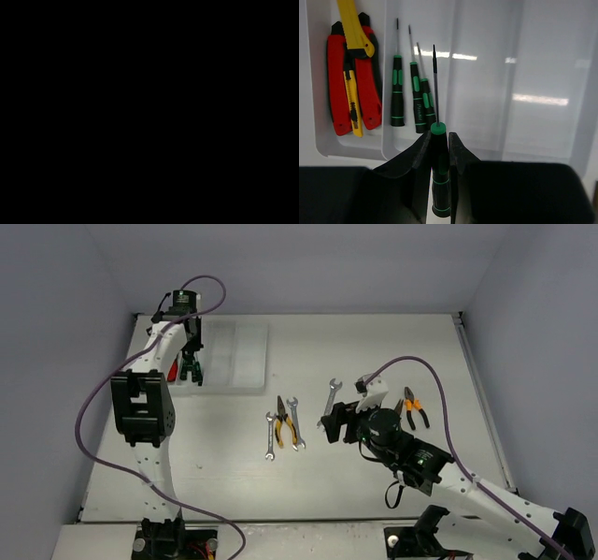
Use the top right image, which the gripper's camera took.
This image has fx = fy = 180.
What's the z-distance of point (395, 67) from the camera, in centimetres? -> 25
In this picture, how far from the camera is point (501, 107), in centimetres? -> 25
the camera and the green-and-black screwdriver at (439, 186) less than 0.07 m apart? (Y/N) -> N
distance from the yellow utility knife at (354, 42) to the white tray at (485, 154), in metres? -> 0.23
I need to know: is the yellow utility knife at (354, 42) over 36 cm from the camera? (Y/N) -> N
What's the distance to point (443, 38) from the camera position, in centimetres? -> 24
